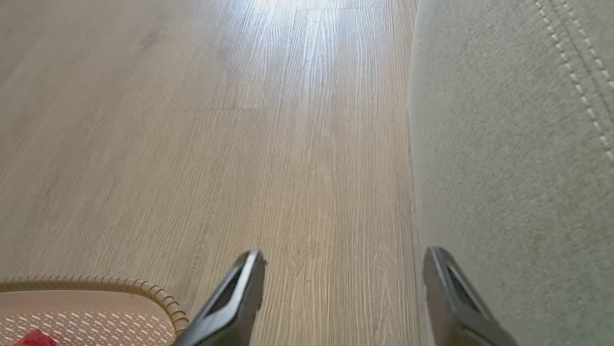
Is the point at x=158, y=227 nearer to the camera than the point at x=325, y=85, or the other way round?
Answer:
the point at x=158, y=227
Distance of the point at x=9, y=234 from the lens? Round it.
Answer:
approx. 56 cm
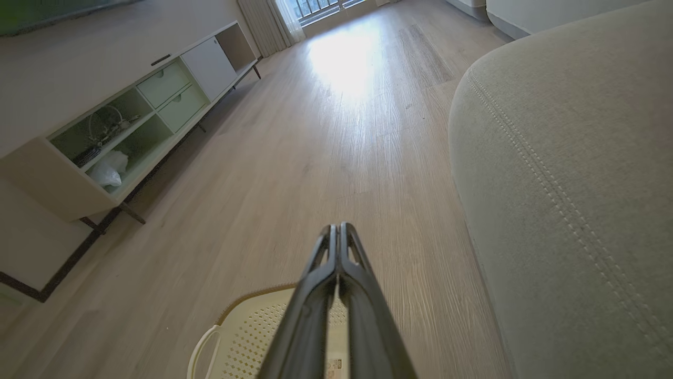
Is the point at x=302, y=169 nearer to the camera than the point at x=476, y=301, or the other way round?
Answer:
the point at x=476, y=301
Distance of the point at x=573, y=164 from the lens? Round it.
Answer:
approx. 20 cm
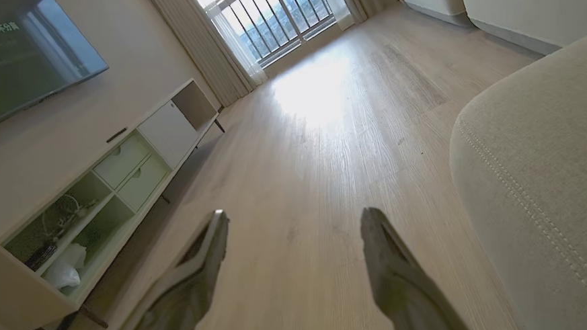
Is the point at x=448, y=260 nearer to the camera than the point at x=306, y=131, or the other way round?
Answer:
the point at x=448, y=260
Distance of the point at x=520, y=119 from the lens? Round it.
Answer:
approx. 36 cm
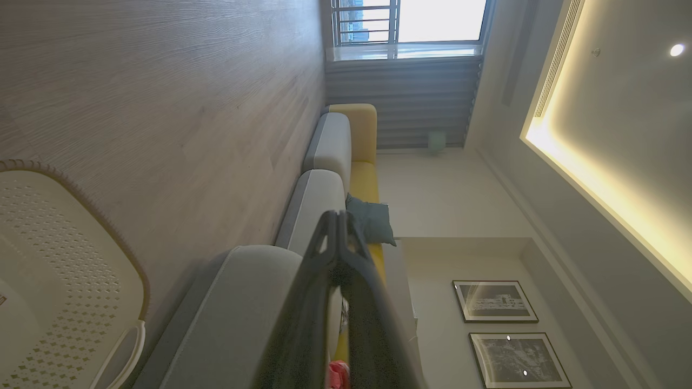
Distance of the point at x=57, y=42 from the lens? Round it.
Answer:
approx. 41 cm
